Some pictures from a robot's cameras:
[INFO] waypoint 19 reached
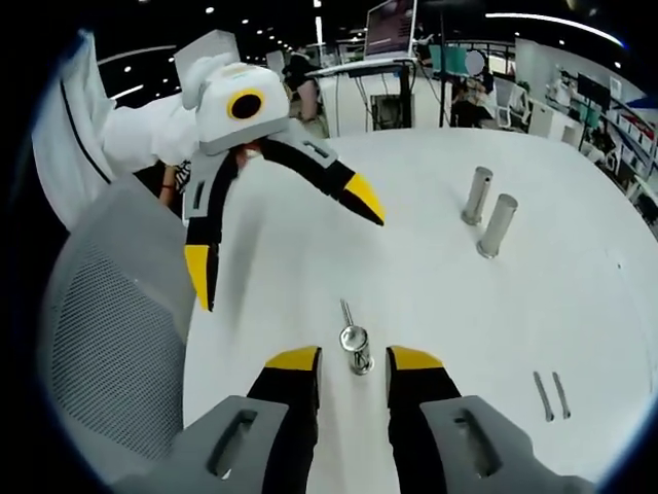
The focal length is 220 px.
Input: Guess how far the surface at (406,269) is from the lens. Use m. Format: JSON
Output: {"value_m": 0.191}
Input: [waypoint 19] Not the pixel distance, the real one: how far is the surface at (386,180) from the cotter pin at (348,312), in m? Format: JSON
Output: {"value_m": 0.200}
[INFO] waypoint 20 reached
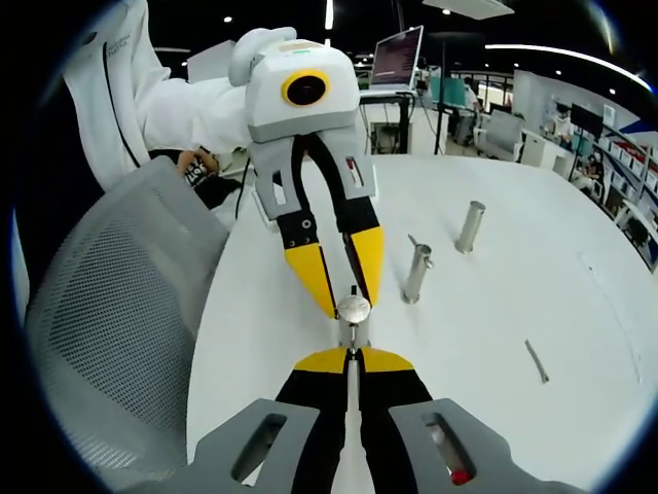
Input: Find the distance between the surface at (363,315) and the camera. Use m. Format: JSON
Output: {"value_m": 0.124}
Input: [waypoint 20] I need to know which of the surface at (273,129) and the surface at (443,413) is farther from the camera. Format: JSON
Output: {"value": "surface at (273,129)"}
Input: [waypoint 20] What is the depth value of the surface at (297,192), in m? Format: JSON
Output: {"value_m": 0.135}
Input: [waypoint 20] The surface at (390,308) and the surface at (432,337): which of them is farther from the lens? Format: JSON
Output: {"value": "surface at (390,308)"}
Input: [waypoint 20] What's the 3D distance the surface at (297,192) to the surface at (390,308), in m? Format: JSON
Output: {"value_m": 0.131}
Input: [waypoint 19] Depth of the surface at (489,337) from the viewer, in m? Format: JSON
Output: {"value_m": 0.135}
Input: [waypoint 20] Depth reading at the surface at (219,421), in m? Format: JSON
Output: {"value_m": 0.115}
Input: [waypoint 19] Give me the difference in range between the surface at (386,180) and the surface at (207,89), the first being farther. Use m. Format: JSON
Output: {"value_m": 0.192}
